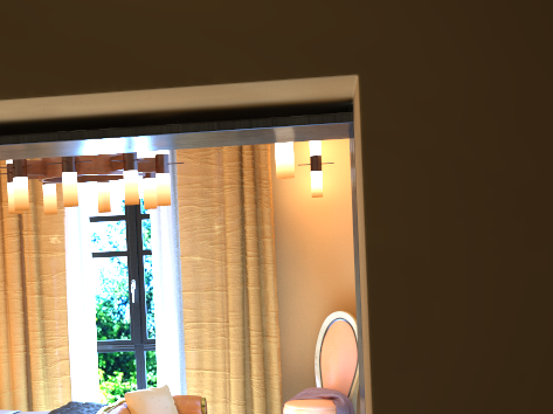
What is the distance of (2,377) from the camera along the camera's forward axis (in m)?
8.13

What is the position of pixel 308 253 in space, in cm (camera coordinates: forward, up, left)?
(829, -37, -25)

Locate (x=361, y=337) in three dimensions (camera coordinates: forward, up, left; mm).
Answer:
(4057, -507, -330)

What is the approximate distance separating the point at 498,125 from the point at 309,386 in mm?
5072

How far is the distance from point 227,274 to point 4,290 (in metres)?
1.81

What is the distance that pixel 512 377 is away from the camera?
11.3ft

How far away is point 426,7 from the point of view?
11.5 ft

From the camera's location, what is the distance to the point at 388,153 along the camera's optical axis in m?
3.50

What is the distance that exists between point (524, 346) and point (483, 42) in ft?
3.26

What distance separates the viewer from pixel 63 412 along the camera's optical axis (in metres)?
6.80

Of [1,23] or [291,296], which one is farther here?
[291,296]

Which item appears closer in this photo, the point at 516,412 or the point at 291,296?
the point at 516,412

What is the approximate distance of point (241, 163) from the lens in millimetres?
8191

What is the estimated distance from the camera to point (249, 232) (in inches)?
319

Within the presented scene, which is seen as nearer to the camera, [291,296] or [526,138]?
[526,138]

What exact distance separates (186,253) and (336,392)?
5.25ft

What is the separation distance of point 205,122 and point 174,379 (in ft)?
14.5

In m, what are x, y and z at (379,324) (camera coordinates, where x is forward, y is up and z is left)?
(3.48, -0.39, -0.34)

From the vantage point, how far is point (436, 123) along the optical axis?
3.49 m

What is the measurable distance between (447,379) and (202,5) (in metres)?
1.49

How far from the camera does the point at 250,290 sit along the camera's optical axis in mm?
8080

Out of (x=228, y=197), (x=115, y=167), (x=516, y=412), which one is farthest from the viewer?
(x=228, y=197)

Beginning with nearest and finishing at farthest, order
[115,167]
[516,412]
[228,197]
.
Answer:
[516,412] < [115,167] < [228,197]
